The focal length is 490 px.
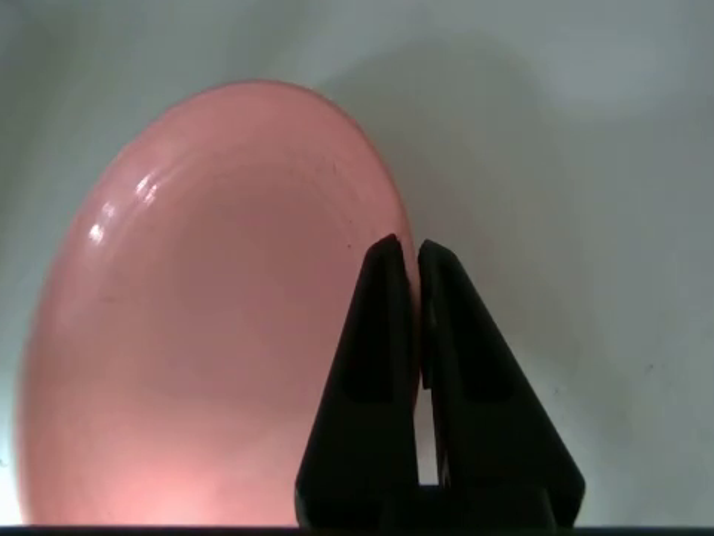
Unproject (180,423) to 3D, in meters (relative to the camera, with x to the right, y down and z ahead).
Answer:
(-0.061, 0.054, 0.172)

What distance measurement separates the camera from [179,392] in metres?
0.175

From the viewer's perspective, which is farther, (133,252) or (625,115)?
(133,252)

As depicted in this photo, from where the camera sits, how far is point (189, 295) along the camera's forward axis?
17.8cm

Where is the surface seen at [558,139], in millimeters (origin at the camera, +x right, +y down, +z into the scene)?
(64, -41, 151)

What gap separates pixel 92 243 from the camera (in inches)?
7.77

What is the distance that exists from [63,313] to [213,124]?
0.321ft

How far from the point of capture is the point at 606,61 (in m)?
0.156

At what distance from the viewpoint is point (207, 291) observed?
6.87 inches

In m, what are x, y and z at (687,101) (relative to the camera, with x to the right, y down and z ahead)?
(0.097, -0.048, 0.137)

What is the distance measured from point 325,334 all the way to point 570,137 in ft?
0.322

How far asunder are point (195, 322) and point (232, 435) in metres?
0.042

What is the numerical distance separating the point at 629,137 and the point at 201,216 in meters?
0.144

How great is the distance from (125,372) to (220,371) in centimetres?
4.3

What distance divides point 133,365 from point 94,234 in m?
0.055

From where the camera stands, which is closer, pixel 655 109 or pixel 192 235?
pixel 655 109

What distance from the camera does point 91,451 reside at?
0.593 ft

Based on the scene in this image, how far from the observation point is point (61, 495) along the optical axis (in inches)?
6.96

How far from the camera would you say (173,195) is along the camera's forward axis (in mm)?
185

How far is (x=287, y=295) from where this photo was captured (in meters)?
0.158
